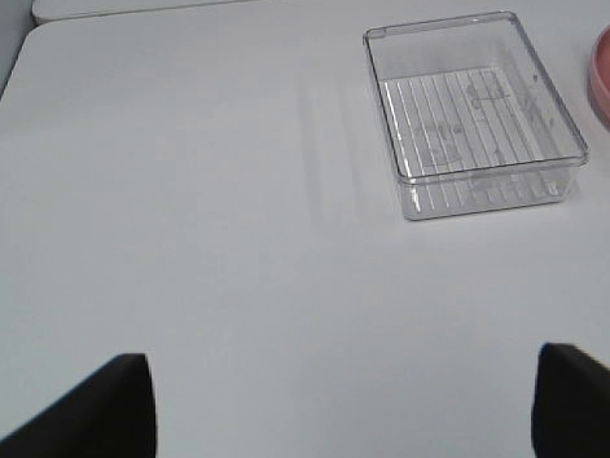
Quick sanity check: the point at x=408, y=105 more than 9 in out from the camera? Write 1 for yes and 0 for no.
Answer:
1
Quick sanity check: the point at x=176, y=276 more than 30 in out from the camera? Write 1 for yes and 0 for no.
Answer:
0
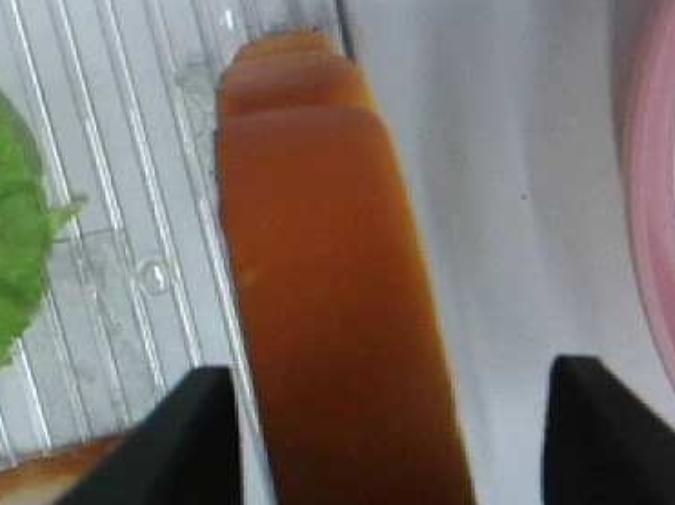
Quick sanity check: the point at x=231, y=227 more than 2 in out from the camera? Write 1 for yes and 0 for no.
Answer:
1
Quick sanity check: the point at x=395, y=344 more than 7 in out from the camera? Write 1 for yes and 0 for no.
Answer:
0
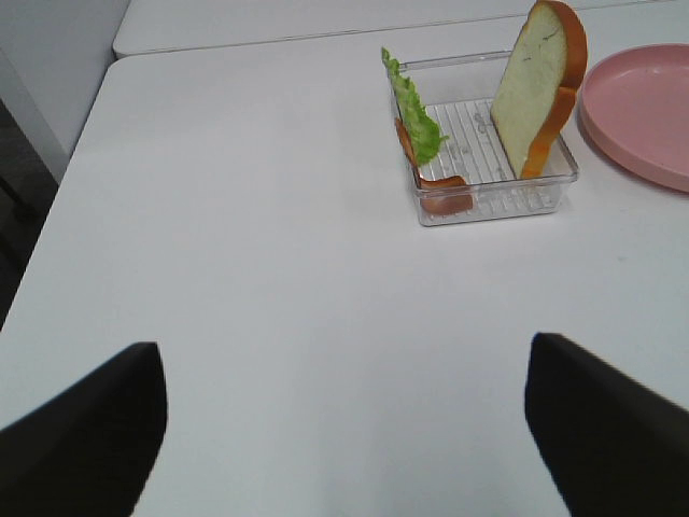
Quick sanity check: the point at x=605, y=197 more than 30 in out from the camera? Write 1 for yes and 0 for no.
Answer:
0
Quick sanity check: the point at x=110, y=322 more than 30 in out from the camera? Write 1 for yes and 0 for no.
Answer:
0
